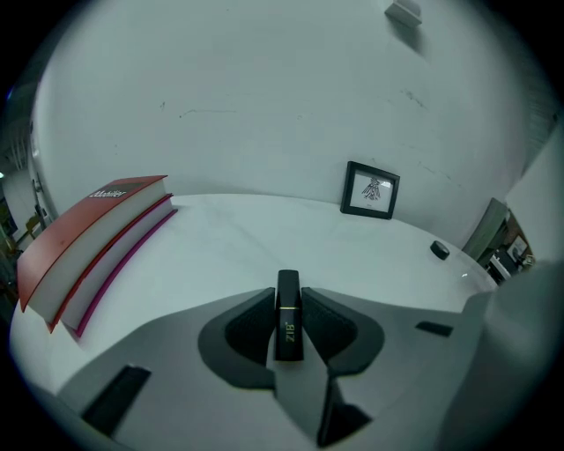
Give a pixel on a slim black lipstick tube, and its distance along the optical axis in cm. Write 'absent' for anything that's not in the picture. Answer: (x=288, y=316), 10.0 cm
